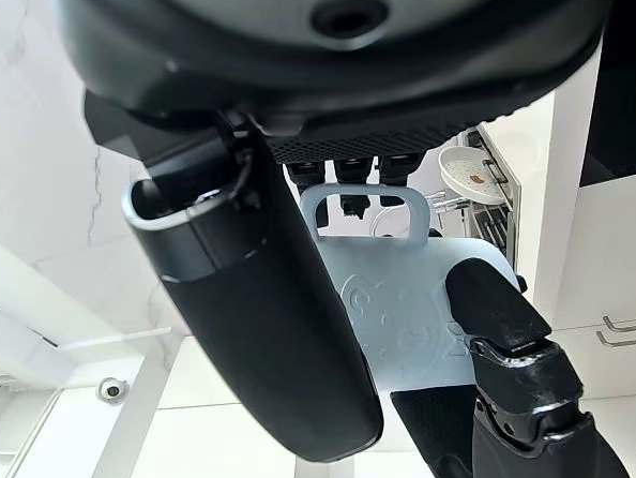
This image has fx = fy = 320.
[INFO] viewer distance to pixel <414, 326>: 14.3 centimetres
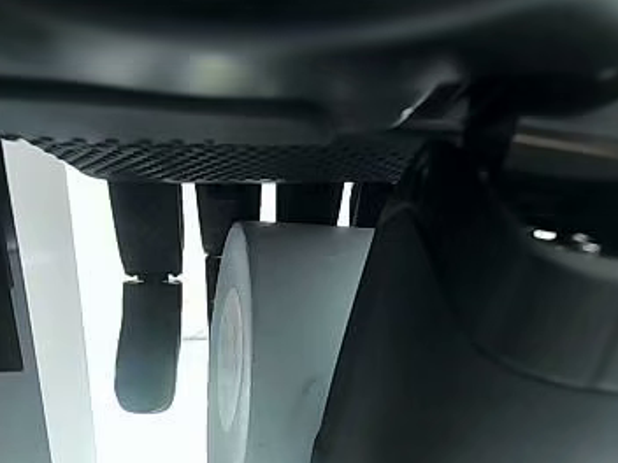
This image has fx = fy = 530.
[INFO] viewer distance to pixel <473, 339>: 5.6 centimetres
